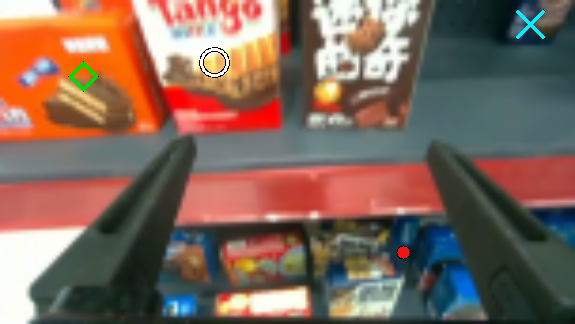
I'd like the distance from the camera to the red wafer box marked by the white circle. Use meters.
0.235m
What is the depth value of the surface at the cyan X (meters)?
0.385m
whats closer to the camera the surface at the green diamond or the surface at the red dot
The surface at the green diamond
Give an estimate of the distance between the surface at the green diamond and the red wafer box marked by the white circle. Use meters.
0.114m
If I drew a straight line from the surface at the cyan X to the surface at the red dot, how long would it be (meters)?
0.405m
